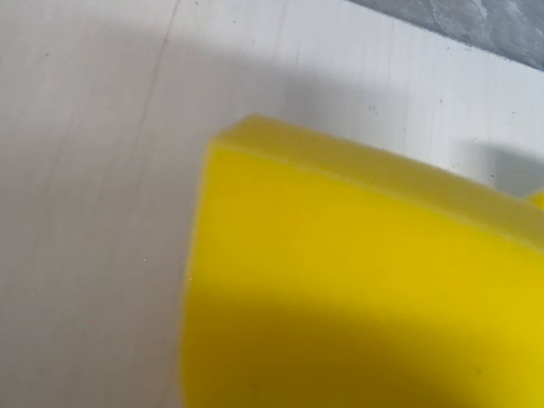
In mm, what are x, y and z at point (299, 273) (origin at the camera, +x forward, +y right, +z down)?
(70, 5, 10)

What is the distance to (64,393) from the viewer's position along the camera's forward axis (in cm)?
11.7

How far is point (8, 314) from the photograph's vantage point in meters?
0.12

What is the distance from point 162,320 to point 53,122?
61mm

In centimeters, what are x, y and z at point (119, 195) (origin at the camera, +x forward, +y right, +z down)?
(13.1, -4.2, -0.3)

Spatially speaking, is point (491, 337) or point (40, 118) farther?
point (40, 118)

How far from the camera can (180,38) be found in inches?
5.80

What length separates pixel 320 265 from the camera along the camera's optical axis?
6.8 cm

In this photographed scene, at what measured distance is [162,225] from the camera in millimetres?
131

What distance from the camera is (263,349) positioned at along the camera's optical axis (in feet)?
0.25

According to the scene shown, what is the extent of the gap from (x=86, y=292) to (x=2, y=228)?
0.03 m

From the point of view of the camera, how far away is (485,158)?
0.16 metres

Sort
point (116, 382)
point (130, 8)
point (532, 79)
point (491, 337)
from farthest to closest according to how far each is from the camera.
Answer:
point (532, 79), point (130, 8), point (116, 382), point (491, 337)

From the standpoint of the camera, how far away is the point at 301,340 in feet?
0.24

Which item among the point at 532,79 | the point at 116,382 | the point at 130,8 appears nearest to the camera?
the point at 116,382

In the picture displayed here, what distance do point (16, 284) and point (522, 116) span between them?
18.3 centimetres

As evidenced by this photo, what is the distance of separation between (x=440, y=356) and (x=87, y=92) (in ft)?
0.40

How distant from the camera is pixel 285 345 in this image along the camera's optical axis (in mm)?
74

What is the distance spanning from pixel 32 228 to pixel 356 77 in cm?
11.0

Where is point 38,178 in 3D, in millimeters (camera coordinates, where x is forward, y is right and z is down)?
(129, -61, -7)

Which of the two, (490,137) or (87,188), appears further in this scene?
(490,137)

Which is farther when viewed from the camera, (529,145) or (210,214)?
(529,145)

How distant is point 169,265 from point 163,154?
0.104ft
